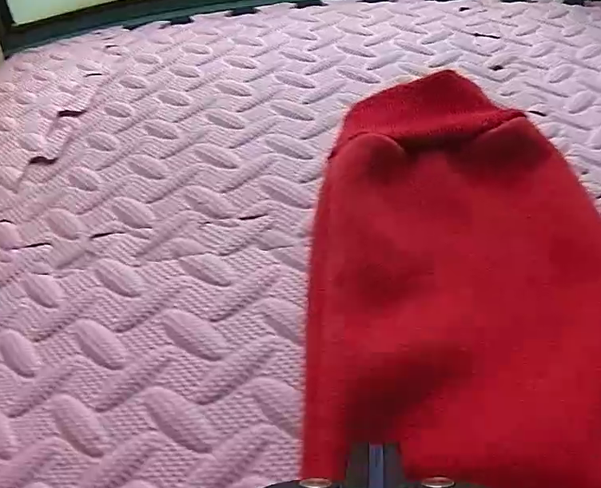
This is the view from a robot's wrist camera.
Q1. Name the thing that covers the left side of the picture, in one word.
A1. Mat

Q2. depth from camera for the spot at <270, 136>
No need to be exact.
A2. The spot at <270, 136> sits about 315 mm away.

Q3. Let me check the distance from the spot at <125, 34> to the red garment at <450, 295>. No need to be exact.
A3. Looks like 402 mm.

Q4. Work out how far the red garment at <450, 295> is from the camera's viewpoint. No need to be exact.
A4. I'd say 198 mm.

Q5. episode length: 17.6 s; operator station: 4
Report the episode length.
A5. 17.6 s

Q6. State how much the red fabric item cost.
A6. I can't tell its price from the photo.

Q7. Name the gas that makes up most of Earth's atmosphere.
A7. Nitrogen

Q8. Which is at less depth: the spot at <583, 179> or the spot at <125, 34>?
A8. Looks like the spot at <583, 179>.

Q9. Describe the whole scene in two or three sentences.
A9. A red fabric garment, with a cuff at its far end, lies on a pale pink foam mat with a raised tread pattern. The mat has several small tears or cuts in its surface. Part of a dark gripper is visible at the bottom edge.

